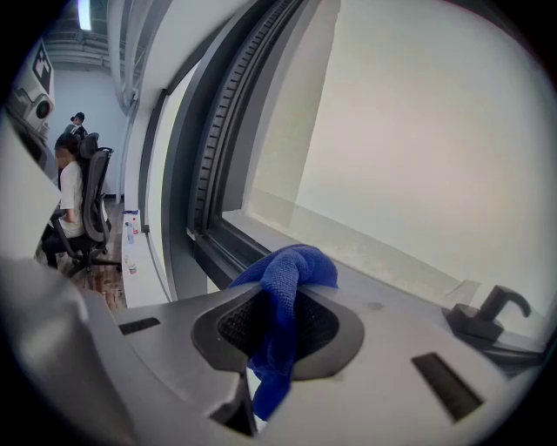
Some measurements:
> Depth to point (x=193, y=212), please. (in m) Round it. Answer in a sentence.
Relative to the camera, point (x=193, y=212) sits at a depth of 0.16 meters.
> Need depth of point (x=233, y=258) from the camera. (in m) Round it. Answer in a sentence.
Point (x=233, y=258) has a depth from the camera of 0.14 meters.
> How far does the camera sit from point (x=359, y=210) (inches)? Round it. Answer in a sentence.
Point (x=359, y=210) appears at a camera distance of 5 inches.
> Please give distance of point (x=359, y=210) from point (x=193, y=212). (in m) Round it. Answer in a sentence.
The distance of point (x=359, y=210) from point (x=193, y=212) is about 0.21 meters.
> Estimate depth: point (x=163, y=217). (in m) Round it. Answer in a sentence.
The distance from the camera to point (x=163, y=217) is 0.19 meters.
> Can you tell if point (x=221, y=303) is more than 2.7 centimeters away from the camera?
yes
